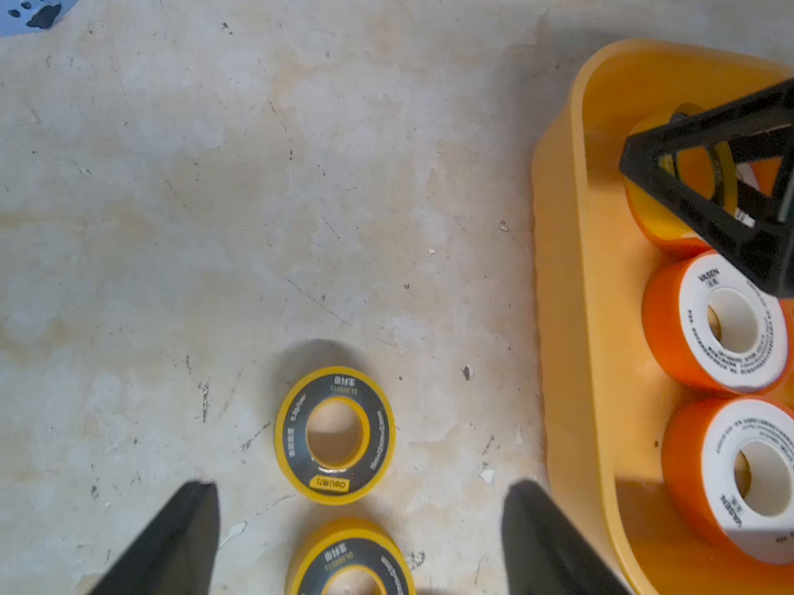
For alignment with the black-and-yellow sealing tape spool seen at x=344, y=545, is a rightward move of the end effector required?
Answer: No
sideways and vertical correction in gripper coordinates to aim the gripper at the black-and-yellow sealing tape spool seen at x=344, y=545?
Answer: Shift 1.0 centimetres left and 11.5 centimetres down.
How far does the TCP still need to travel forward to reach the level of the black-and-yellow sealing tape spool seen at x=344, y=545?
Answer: I'd say 6.4 centimetres.
